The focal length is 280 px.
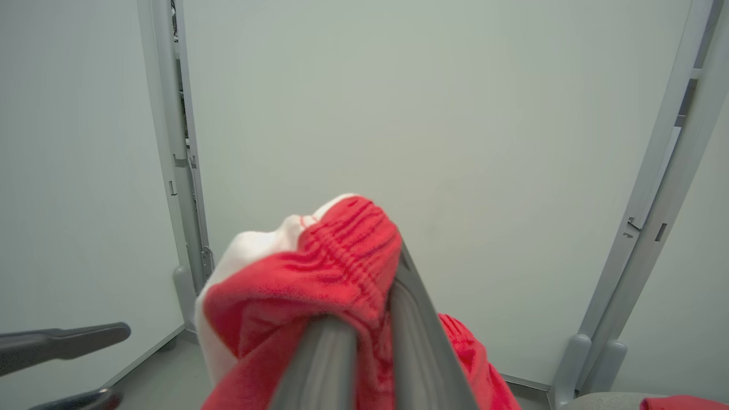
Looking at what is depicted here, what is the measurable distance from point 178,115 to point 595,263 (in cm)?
88.0

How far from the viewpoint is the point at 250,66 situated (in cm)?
54.6

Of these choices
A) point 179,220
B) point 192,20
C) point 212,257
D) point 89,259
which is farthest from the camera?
point 212,257

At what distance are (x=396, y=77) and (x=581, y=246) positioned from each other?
1.459ft

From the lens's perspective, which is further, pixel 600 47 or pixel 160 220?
pixel 160 220

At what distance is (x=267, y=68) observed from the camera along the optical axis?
0.537 metres

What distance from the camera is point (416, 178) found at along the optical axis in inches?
21.18

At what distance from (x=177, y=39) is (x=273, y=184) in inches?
13.67

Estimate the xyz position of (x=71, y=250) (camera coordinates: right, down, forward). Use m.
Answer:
(-0.483, 0.076, 0.438)

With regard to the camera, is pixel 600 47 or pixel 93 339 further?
pixel 600 47

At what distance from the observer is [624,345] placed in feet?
1.663

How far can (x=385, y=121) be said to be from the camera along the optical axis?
51.5 centimetres

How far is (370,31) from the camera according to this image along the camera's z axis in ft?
1.530

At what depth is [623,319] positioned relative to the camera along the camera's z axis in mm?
503

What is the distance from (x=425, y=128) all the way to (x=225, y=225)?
1.787ft

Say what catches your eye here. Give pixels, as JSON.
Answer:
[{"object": "red garment", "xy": [307, 267]}]

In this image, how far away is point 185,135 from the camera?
0.627 m

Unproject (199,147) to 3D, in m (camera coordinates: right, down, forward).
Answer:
(-0.389, -0.134, 0.654)
